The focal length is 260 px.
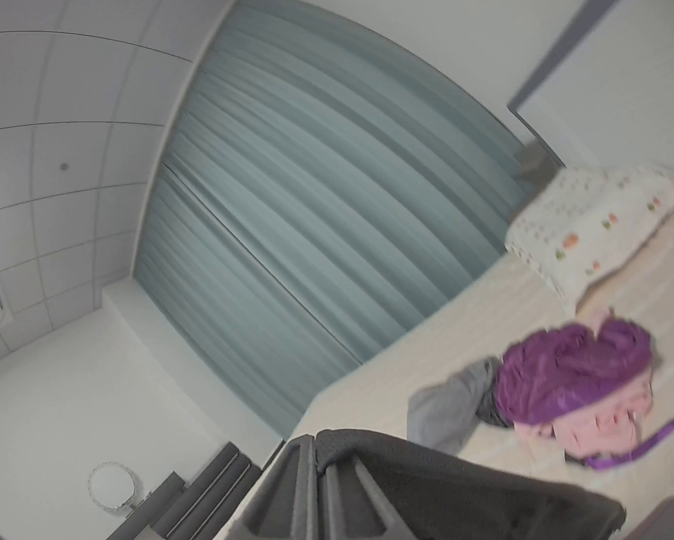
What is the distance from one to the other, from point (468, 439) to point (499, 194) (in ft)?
4.270

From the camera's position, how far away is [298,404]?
7.450 ft

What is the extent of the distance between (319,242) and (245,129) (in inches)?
38.69

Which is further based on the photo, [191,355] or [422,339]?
[191,355]

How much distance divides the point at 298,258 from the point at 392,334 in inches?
33.34

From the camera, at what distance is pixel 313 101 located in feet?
4.847

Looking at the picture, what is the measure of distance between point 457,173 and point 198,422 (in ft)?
10.841

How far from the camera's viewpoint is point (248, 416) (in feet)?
8.196

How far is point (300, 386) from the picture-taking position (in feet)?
7.153

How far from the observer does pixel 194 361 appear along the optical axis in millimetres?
2551

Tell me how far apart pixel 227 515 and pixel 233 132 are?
3.353 m

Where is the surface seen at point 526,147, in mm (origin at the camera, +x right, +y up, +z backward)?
(963, 643, -1104)

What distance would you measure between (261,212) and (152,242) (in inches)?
61.55

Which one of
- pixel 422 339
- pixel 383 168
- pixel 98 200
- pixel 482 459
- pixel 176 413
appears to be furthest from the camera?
pixel 176 413

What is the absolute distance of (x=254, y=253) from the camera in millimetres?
1934

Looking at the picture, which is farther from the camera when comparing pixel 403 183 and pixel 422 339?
pixel 403 183

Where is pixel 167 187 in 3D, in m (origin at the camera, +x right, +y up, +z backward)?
(-1.570, 0.827, -2.090)

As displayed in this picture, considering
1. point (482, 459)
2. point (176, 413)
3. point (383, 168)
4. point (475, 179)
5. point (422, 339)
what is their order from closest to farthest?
point (482, 459)
point (422, 339)
point (475, 179)
point (383, 168)
point (176, 413)

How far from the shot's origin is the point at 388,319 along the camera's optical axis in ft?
5.572

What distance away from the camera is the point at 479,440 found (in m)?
0.415

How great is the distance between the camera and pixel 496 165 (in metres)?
1.258

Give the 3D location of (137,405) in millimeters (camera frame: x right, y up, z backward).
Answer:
(-2183, -1429, -2047)

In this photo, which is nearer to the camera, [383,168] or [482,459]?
[482,459]
